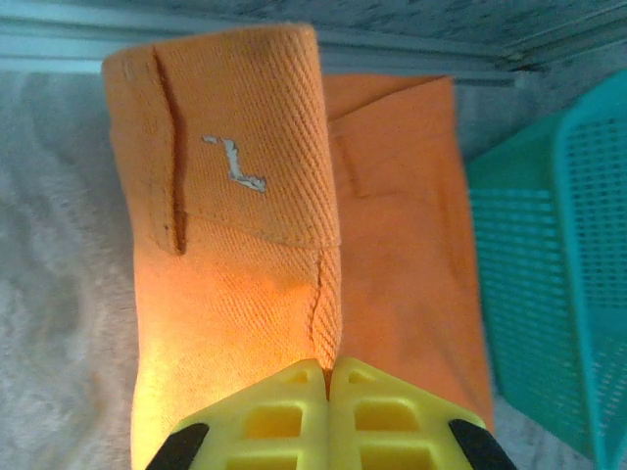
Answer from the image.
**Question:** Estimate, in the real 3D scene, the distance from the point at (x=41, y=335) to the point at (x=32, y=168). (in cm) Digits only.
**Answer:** 7.4

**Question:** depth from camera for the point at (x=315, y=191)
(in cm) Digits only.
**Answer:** 8.7

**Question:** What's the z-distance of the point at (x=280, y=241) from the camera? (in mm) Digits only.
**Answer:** 94

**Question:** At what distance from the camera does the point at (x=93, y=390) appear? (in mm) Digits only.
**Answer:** 184

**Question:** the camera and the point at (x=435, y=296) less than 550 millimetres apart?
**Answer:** yes

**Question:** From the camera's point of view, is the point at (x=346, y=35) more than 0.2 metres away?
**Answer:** yes

